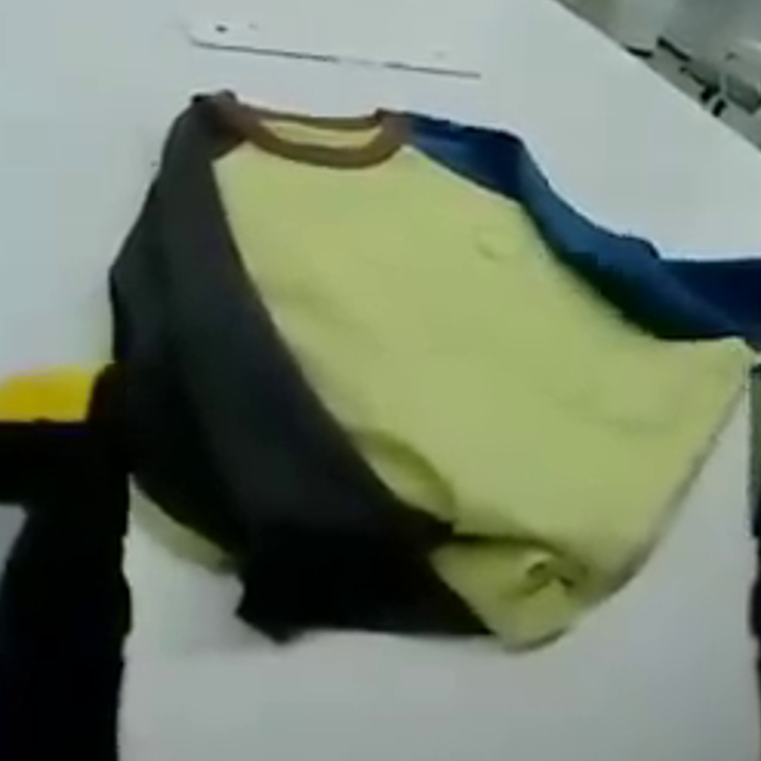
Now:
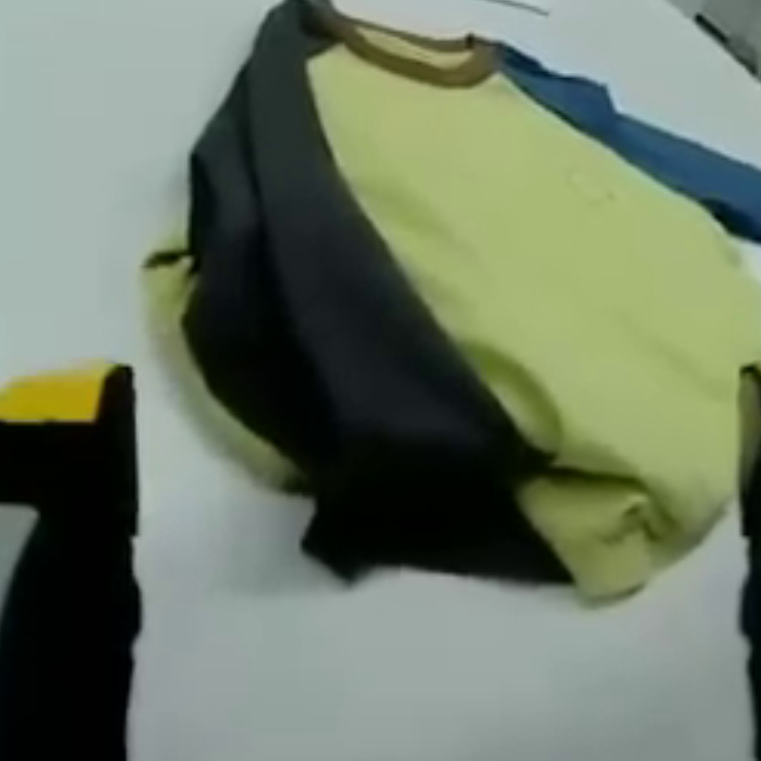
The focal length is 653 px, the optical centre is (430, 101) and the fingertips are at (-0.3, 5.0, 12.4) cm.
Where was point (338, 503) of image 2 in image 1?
[258, 579]
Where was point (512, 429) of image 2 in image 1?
[405, 507]
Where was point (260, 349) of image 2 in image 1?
[176, 446]
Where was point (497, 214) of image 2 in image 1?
[402, 293]
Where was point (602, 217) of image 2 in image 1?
[506, 278]
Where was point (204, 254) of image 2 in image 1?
[123, 360]
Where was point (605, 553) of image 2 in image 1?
[519, 606]
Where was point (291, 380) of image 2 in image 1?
[204, 472]
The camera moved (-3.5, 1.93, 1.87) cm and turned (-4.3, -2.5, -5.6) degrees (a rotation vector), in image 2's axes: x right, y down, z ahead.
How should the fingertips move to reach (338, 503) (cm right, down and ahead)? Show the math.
In image 1: (258, 579)
Lens distortion: too large to triangulate
Estimated depth ≈ 15.5 cm
Right of the camera ≈ -2.6 cm
Down from the camera ≈ 11.2 cm
From the fingertips = (right, down, depth) − fingertips = (-2.6, 11.2, 15.5) − (-0.3, 5.0, 12.4) = (-2.3, 6.2, 3.1) cm
Would closing now pinch that exact spot? no
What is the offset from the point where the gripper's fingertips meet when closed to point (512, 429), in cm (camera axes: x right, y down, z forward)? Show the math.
In image 1: (405, 507)
Lens distortion: too large to triangulate
Estimated depth ≈ 16.0 cm
Right of the camera ≈ 2.2 cm
Down from the camera ≈ 8.9 cm
From the fingertips = (right, down, depth) − fingertips = (2.2, 8.9, 16.0) − (-0.3, 5.0, 12.4) = (2.5, 3.9, 3.6) cm
Would closing now pinch that exact spot? no
